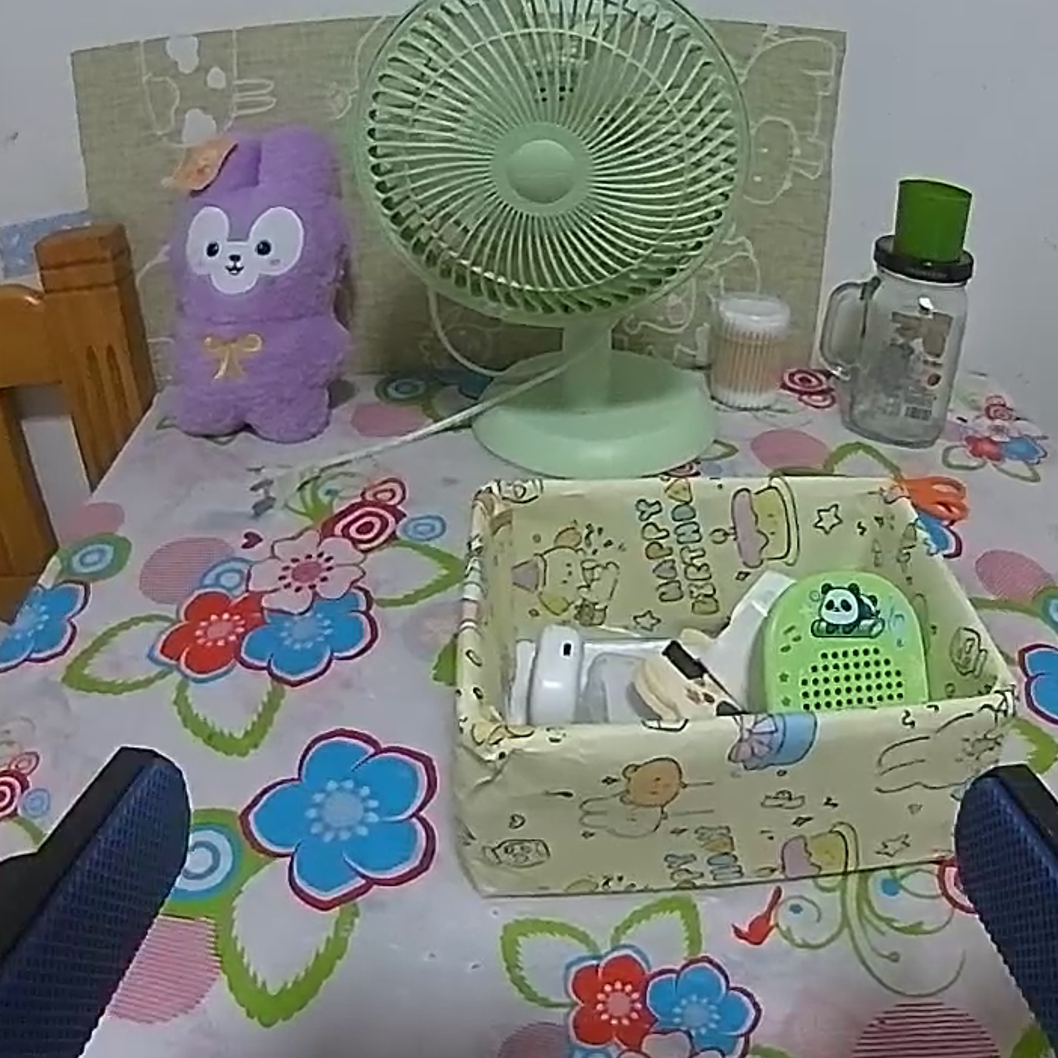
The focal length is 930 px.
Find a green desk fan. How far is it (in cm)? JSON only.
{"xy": [558, 195], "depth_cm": 46.1}
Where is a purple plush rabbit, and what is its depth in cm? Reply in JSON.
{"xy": [259, 293], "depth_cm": 59.8}
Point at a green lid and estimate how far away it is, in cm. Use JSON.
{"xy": [933, 222], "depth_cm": 56.6}
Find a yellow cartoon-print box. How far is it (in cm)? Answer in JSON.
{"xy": [731, 722], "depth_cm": 28.2}
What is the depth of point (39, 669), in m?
0.430
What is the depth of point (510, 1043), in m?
0.280
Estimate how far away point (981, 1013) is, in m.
0.279
